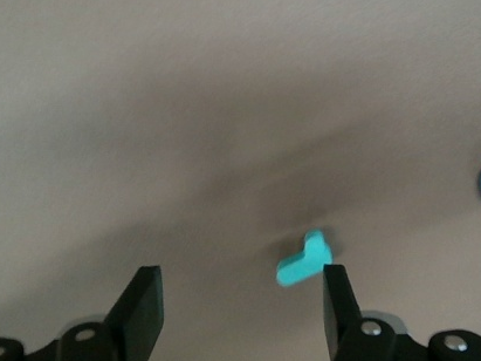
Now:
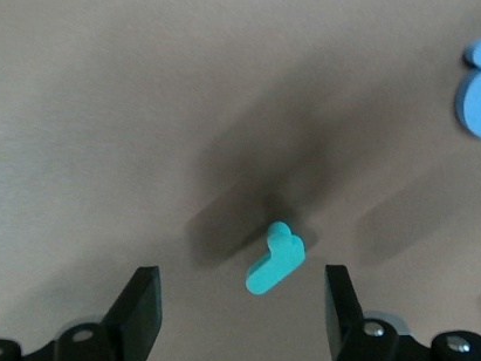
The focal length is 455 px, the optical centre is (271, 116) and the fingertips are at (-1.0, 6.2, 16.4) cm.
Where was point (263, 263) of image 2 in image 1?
[295, 260]
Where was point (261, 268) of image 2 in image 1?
[292, 264]
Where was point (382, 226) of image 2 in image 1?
[397, 253]
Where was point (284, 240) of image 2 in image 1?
[318, 246]
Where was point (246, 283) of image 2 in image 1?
[276, 274]
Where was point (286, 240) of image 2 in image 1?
[319, 246]
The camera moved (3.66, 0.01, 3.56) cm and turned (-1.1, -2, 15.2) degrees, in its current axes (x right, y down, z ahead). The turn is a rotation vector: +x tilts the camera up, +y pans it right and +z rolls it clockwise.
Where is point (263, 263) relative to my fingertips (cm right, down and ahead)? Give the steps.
In image 1: (295, 260)
Lens distortion: small
With the camera's turn undone = (295, 260) rotated by (1.1, 2, -15.2) degrees = (346, 238)
Disparity in x = 346 - 263 = 83 px
Pixels from centre = 346 - 271 = 75 px
Depth = (focal length * move right - pixels from centre * move ahead) / disparity = (455 * 3.66 - 75 * 3.56) / 83 = (1665.3 - 267) / 83 = 1398.3 / 83 = 16.8 cm
Right of the camera = (x - centre x) * depth / focal length = (263 - 271) * 16.8 / 455 = -0.3 cm
Down from the camera = (y - centre y) * depth / focal length = (263 - 116) * 16.8 / 455 = 5.4 cm
From the fingertips = (right, down, depth) - fingertips = (-0.3, 5.4, 16.8) - (-1.0, 6.2, 16.4) = (0.7, -0.8, 0.4) cm
Between the fingers? maybe
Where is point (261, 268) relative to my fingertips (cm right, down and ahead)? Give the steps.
In image 1: (292, 264)
Lens distortion: small
With the camera's turn undone = (292, 264) rotated by (1.1, 2, -15.2) degrees = (344, 242)
Disparity in x = 344 - 261 = 83 px
Pixels from centre = 344 - 271 = 73 px
Depth = (focal length * move right - pixels from centre * move ahead) / disparity = (455 * 3.66 - 73 * 3.56) / 83 = (1665.3 - 259.88) / 83 = 1405.42 / 83 = 16.9 cm
Right of the camera = (x - centre x) * depth / focal length = (261 - 271) * 16.9 / 455 = -0.4 cm
Down from the camera = (y - centre y) * depth / focal length = (268 - 116) * 16.9 / 455 = 5.6 cm
From the fingertips = (right, down, depth) - fingertips = (-0.4, 5.6, 16.9) - (-1.0, 6.2, 16.4) = (0.6, -0.6, 0.5) cm
Between the fingers? maybe
